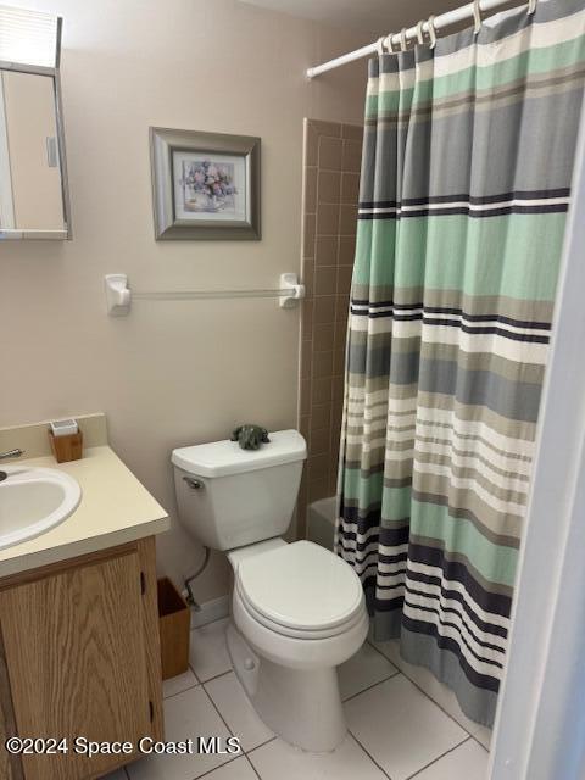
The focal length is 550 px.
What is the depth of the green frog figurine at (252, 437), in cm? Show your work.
Edge pixels: (230, 439), (269, 439)
Physical span ≈ 13.6 cm
Apparent span = 269 - 230 = 39 px
Depth = focal length · physical span / apparent span = 550 · 13.6 / 39 = 191.8 cm
